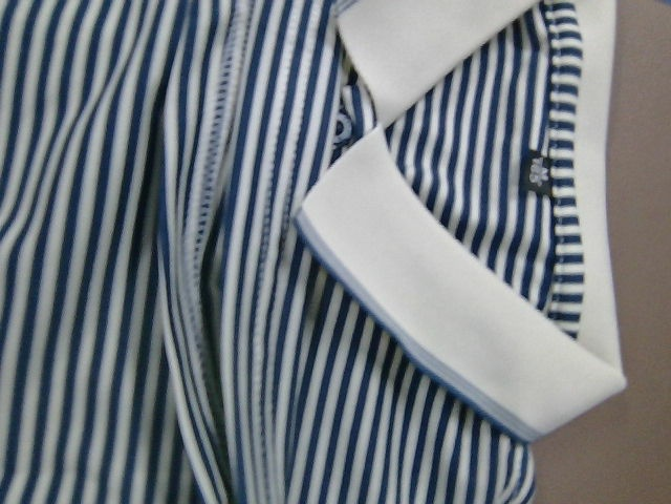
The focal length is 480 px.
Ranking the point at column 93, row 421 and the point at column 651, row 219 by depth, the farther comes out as the point at column 651, row 219.
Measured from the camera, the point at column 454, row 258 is 160mm away.
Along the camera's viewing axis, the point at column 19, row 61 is 140mm out.
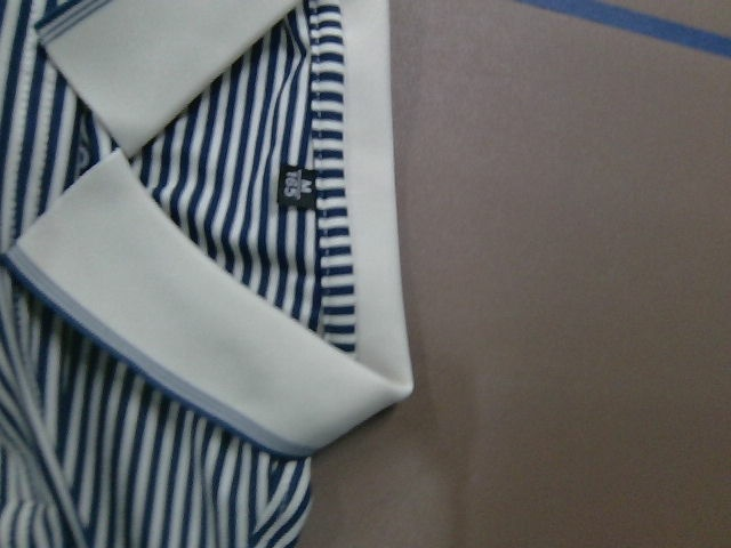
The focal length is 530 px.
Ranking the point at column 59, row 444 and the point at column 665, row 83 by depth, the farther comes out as the point at column 665, row 83.
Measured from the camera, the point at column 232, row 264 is 179mm away.
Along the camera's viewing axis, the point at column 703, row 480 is 213mm out.
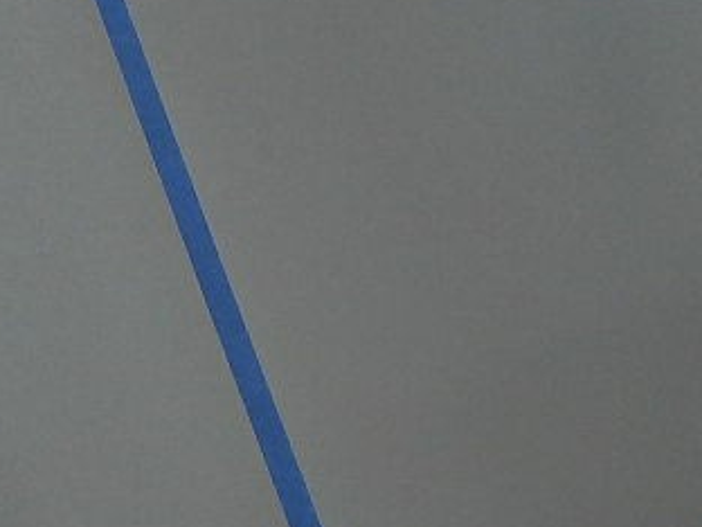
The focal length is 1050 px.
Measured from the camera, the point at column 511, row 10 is 372mm away.
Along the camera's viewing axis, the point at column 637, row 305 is 349mm out.
